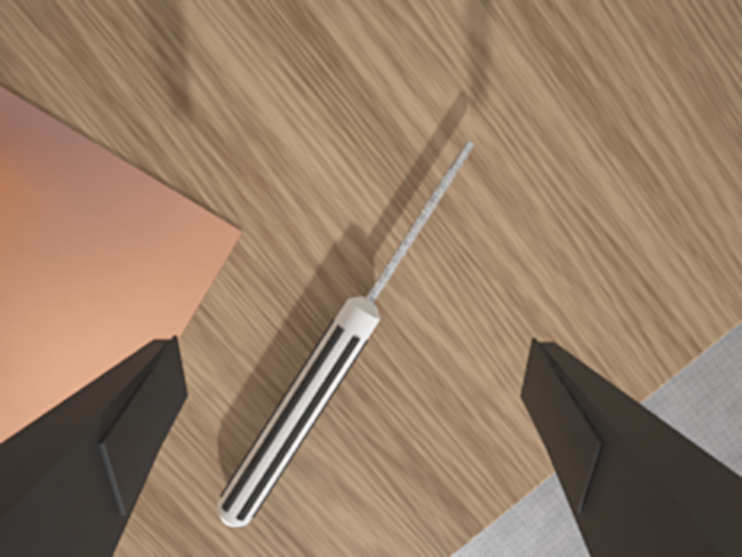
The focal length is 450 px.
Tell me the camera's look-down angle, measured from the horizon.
83°

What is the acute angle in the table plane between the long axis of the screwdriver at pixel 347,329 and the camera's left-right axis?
57°

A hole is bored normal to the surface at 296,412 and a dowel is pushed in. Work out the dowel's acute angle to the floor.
82°

